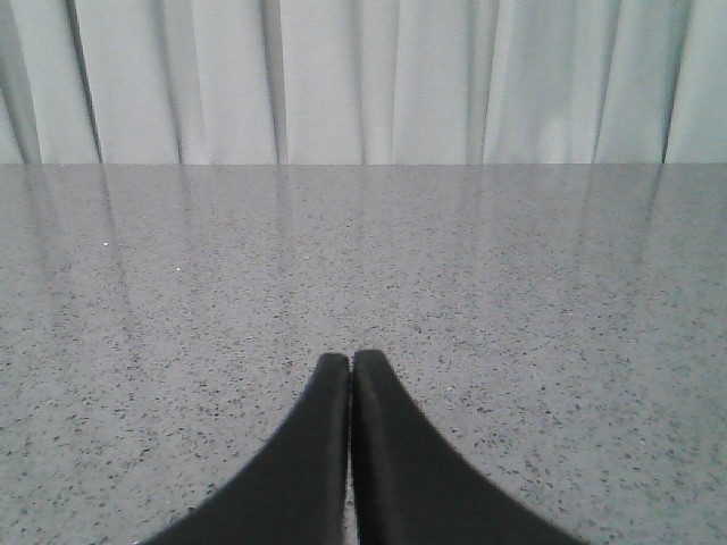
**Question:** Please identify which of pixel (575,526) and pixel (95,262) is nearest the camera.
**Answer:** Pixel (575,526).

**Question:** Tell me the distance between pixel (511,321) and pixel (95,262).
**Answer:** Roughly 32.7 centimeters.

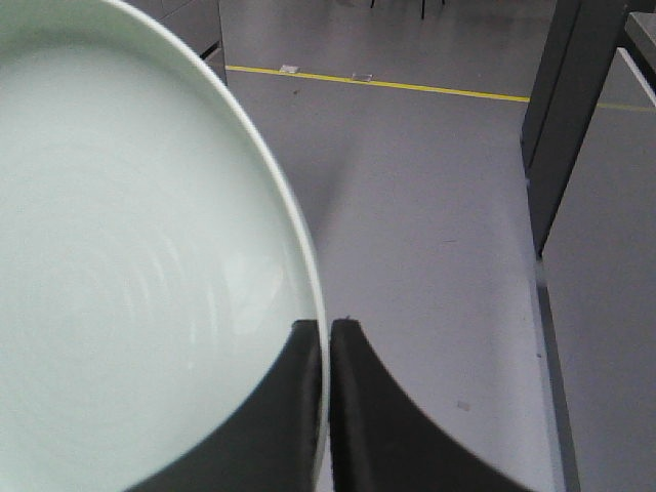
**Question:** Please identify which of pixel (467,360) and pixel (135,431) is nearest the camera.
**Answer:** Pixel (135,431).

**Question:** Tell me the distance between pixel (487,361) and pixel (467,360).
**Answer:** Roughly 5.2 centimeters.

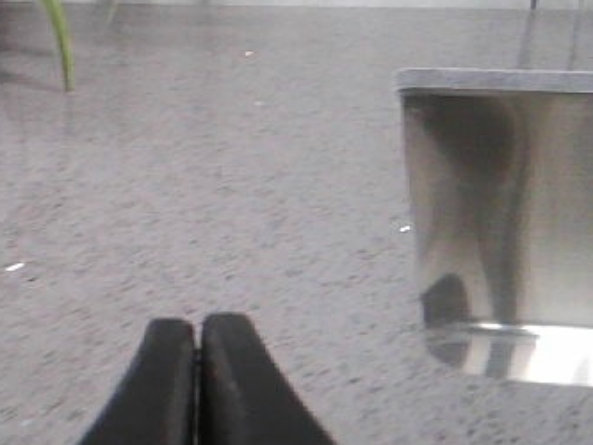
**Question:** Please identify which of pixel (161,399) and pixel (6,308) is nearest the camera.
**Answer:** Pixel (161,399).

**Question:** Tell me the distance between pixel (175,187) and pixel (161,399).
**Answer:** Roughly 33.9 centimeters.

